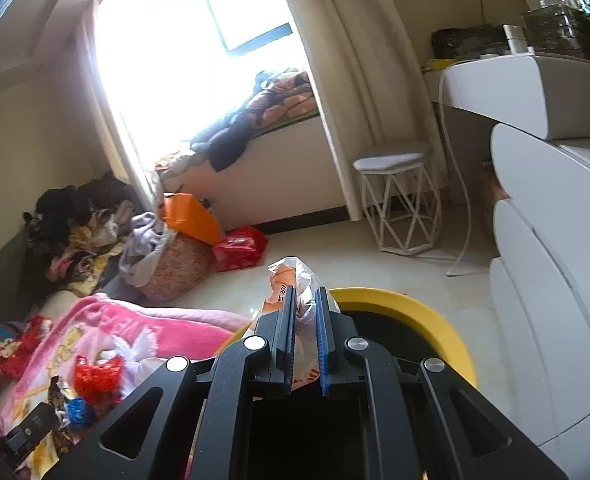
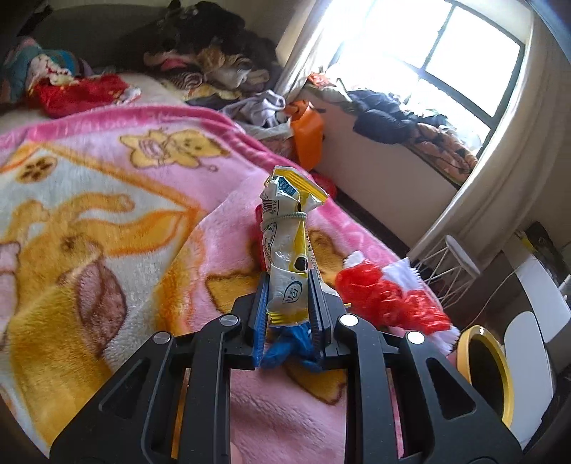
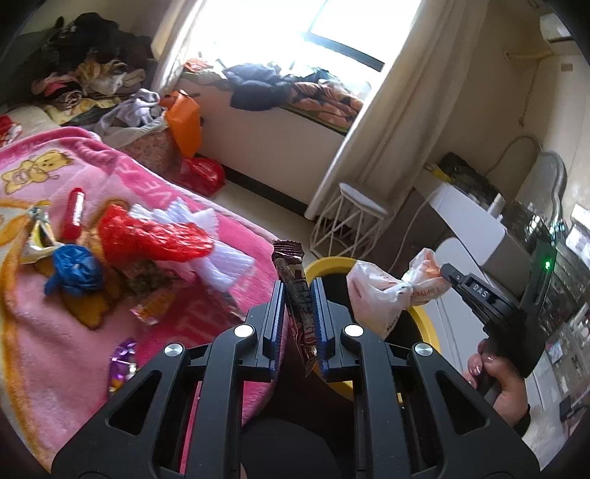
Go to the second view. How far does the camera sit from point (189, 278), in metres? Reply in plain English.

The camera sees point (189, 278) at a depth of 0.17 meters.

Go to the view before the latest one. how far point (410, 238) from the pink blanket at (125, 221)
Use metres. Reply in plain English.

The pink blanket at (125, 221) lies at a distance from point (410, 238) of about 1.60 meters.

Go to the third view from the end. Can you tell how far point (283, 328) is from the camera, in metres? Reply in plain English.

The estimated depth of point (283, 328) from the camera is 0.09 meters.

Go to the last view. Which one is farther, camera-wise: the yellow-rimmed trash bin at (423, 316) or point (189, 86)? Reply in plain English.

Between the yellow-rimmed trash bin at (423, 316) and point (189, 86), the greater distance from the camera belongs to point (189, 86).

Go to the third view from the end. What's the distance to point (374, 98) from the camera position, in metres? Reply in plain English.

Relative to the camera, point (374, 98) sits at a depth of 1.00 meters.

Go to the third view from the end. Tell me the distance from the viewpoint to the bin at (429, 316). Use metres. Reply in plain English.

Looking through the camera, the bin at (429, 316) is about 0.21 meters away.

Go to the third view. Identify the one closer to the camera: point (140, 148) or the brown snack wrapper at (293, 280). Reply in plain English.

Comparing how far point (140, 148) and the brown snack wrapper at (293, 280) are from the camera, the nearer is the brown snack wrapper at (293, 280).

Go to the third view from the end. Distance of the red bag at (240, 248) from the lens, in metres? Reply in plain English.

Measured from the camera, the red bag at (240, 248) is 1.50 meters away.

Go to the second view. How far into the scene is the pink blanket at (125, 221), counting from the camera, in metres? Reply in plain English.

From where the picture was taken, the pink blanket at (125, 221) is about 0.19 meters away.

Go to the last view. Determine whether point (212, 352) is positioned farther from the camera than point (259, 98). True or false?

False.

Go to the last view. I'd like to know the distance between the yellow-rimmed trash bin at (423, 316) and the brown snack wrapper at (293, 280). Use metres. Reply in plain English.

Going straight from the yellow-rimmed trash bin at (423, 316) to the brown snack wrapper at (293, 280) covers 0.36 meters.

